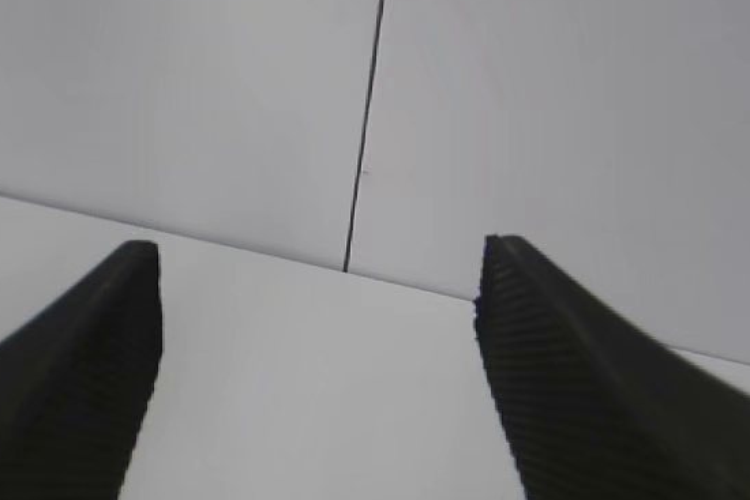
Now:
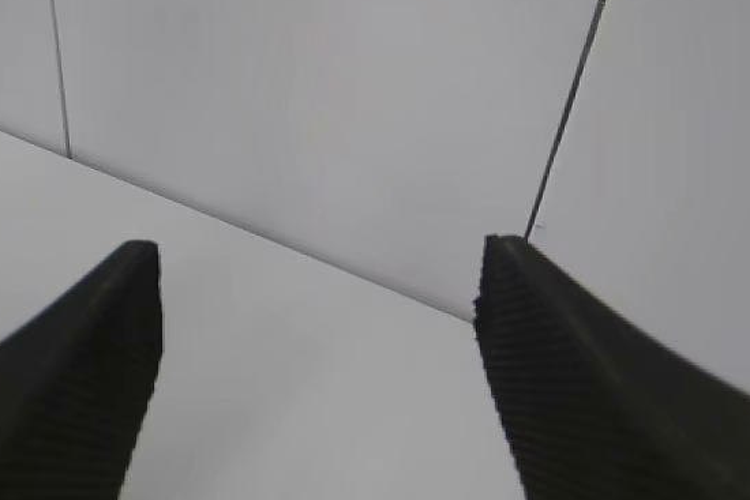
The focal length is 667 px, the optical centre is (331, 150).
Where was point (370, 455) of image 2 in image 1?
[246, 379]
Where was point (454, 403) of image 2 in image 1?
[317, 326]
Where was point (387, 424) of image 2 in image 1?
[260, 351]
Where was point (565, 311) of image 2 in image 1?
on the gripper
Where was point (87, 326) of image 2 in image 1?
on the gripper
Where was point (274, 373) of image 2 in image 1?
hidden
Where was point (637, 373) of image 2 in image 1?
on the gripper
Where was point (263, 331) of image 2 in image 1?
hidden
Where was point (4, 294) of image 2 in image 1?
out of view
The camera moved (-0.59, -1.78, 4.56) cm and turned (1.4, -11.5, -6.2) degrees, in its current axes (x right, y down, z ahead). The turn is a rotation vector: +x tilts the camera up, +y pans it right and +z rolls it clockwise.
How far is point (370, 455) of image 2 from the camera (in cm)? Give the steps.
In image 1: (246, 379)
Lens distortion: small
With the camera's turn undone = (246, 379) rotated by (-1.4, 11.5, 6.2) degrees = (355, 392)
Parallax in y = 392 - 455 = -63 px
Pixels from centre = 392 - 150 = 242 px
Depth = (focal length * move down - pixels from centre * move ahead) / parallax = (667 * (-1.78) - 242 * 4.56) / (-63) = (-1187.26 - 1103.52) / (-63) = -2290.78 / (-63) = 36.4 cm
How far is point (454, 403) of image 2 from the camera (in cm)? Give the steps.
In image 1: (317, 326)
Lens distortion: small
With the camera's turn undone = (317, 326) rotated by (-1.4, 11.5, 6.2) degrees = (432, 351)
Parallax in y = 351 - 403 = -52 px
Pixels from centre = 351 - 150 = 201 px
Depth = (focal length * move down - pixels from centre * move ahead) / parallax = (667 * (-1.78) - 201 * 4.56) / (-52) = (-1187.26 - 916.56) / (-52) = -2103.82 / (-52) = 40.5 cm
